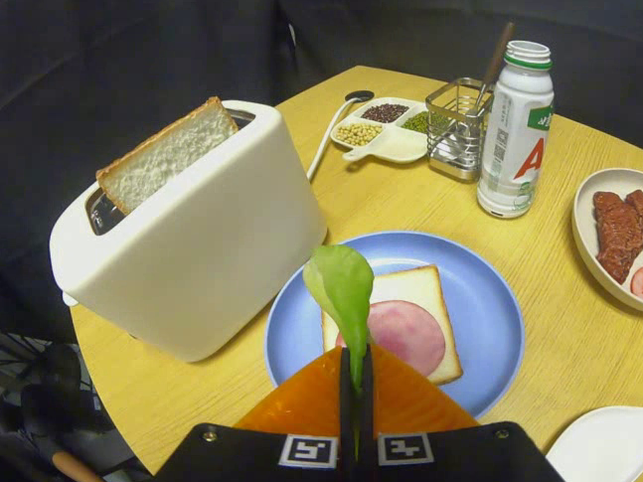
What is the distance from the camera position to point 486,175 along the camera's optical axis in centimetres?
29.0

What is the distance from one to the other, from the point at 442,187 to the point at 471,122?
10.0cm

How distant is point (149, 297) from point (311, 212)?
0.168 metres

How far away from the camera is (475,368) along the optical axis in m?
0.215

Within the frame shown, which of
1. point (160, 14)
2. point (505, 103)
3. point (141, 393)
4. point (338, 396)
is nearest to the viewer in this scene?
point (338, 396)

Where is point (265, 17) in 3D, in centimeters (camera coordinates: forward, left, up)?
(73.5, 19.3, 74.7)

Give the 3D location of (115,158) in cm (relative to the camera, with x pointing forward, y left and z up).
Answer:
(77.3, 60.1, 25.4)

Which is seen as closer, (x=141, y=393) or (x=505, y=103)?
(x=505, y=103)

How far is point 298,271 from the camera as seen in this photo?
28.4 cm

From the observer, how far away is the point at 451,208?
34.1 centimetres

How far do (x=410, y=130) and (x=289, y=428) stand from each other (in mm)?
449

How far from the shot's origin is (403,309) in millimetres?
251

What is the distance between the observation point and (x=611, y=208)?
0.248 metres

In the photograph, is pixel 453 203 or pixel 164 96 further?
pixel 164 96

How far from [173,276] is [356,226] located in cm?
21.1

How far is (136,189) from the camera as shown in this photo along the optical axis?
20.4 cm

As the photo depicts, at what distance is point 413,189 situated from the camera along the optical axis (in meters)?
0.376
